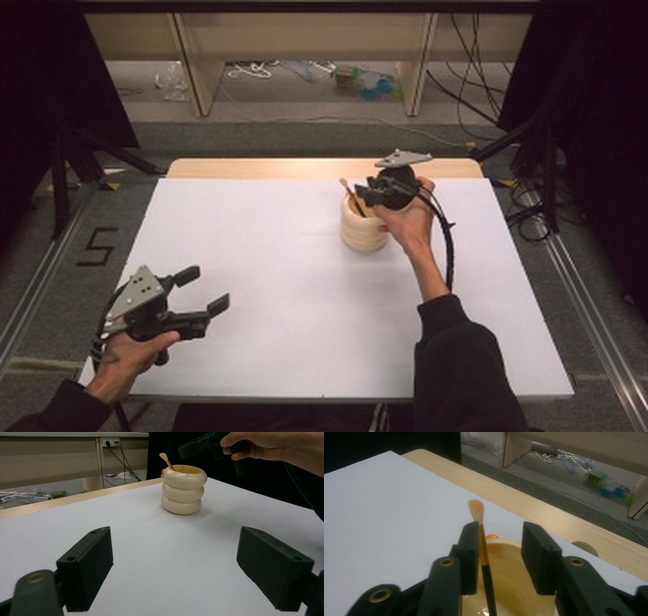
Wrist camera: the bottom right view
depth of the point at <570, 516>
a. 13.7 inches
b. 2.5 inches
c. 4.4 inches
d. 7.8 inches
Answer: a
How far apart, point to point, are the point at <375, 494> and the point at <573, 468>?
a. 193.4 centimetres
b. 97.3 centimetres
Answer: a
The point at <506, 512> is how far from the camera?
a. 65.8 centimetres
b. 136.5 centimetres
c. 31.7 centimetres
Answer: c
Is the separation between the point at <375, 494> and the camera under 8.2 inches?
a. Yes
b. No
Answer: b
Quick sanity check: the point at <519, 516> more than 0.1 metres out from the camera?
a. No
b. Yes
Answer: b
